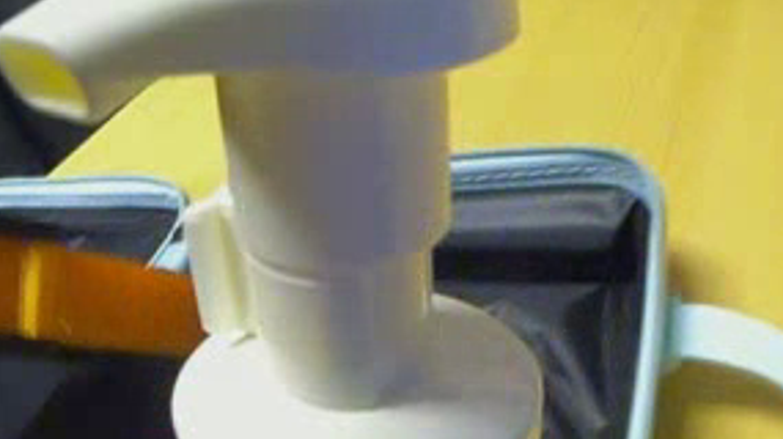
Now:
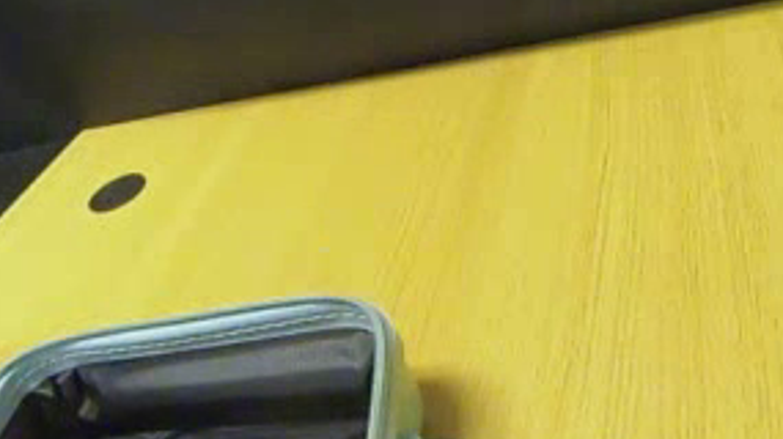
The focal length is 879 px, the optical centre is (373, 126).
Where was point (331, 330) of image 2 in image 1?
[580, 184]
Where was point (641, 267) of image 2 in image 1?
out of view
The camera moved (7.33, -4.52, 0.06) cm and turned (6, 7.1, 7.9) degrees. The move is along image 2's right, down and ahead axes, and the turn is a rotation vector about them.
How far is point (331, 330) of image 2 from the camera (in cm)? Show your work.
In image 1: (580, 184)
Lens distortion: too large to triangulate
Depth by eye ~ 38.8 cm
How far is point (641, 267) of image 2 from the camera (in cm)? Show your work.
In image 1: out of view, so can't triangulate
Depth by eye ~ 45.4 cm
